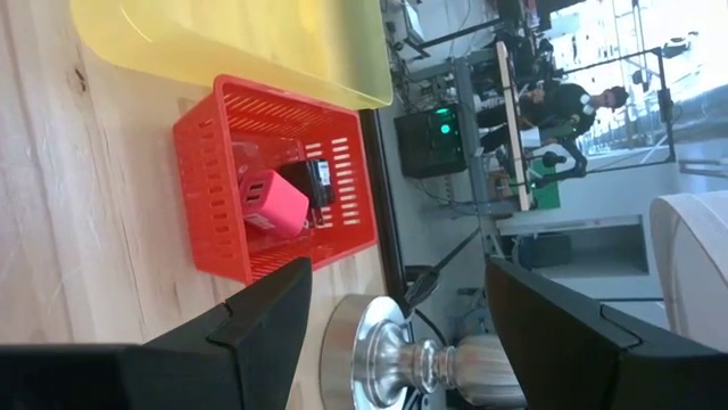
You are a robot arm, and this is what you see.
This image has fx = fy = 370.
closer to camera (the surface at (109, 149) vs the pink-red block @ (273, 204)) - the surface at (109, 149)
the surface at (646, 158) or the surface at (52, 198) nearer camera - the surface at (52, 198)
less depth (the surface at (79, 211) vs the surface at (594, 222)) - the surface at (79, 211)
